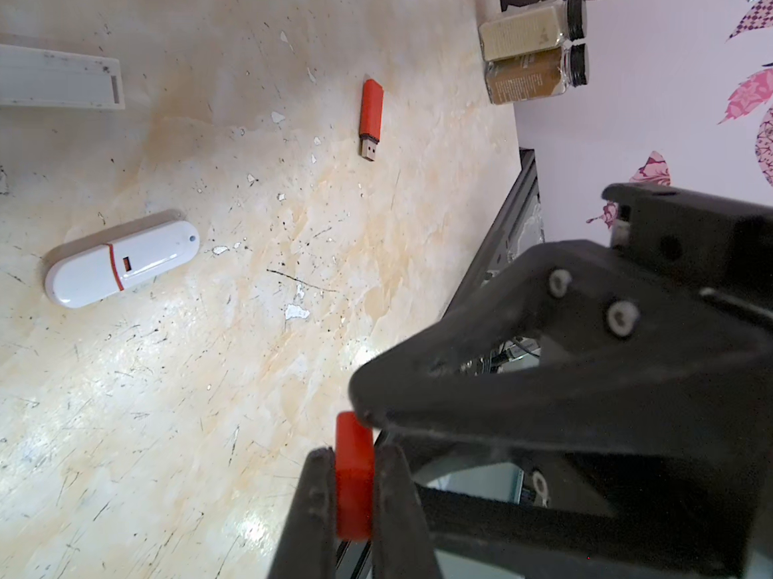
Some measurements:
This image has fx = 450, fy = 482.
Operator: What side-to-side motion aligns the claw with the red cap?
Robot: right by 1 mm
Operator: From this vantage point, how far off is the red drive?
[A] 157 mm
[B] 319 mm
Robot: [B]
Operator: How far laterally do the gripper fingers have to travel to be aligned with the red drive?
Robot: right by 19 mm
